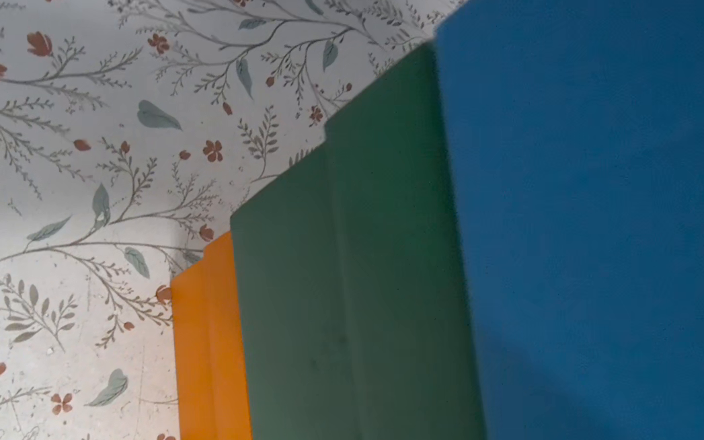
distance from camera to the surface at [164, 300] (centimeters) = 28.2
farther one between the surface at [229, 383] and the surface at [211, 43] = surface at [211, 43]
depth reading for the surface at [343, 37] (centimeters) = 45.5
